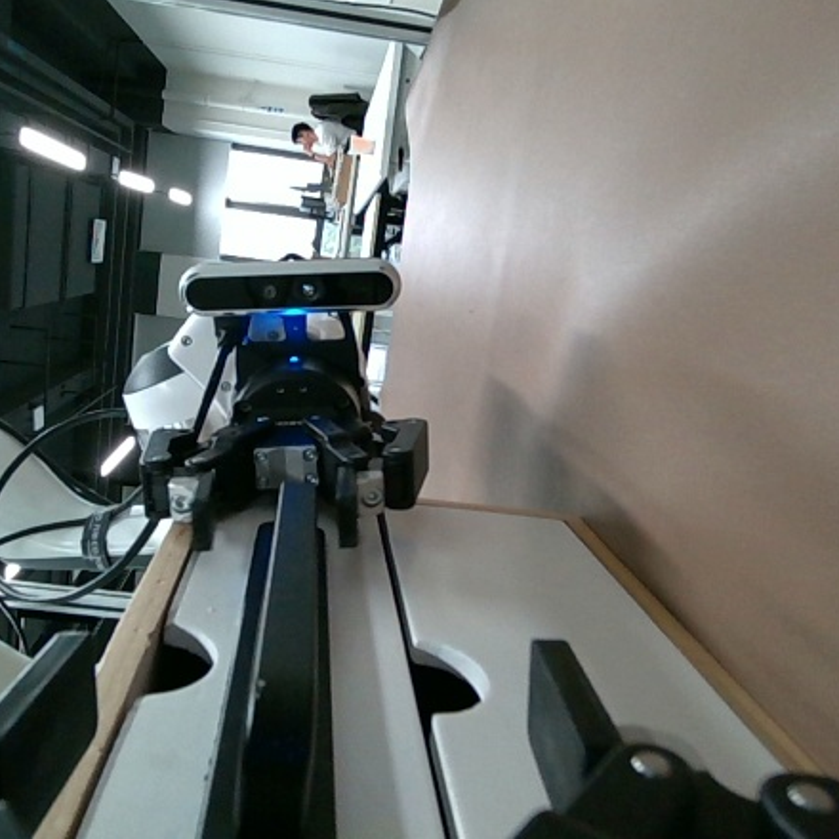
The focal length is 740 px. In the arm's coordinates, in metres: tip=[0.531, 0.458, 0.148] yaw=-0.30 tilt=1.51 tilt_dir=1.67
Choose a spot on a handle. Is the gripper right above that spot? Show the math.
Handle: pixel (294, 632)
Spot straight below the gripper: (318, 652)
Gap right in the picture ≈ -0.005 m
Gap up in the picture ≈ 0.010 m
Picture right, in the arm's axes = (cos(yaw), sin(yaw)) = (cos(-0.30), sin(-0.30)) = (0.955, -0.296)
Picture up, in the arm's axes = (-sin(yaw), cos(yaw)) = (0.296, 0.955)
Move = gap right × picture right + gap up × picture up = -0.005 × (0.955, -0.296) + 0.010 × (0.296, 0.955) = (-0.002, 0.011) m
Target = tip + move = (0.531, 0.458) + (-0.002, 0.011) = (0.529, 0.469) m
Length of the move = √((-0.002)² + 0.011²) = 0.011 m
Lined up (within 0.02 m)? 0.011 < 0.02, so yes
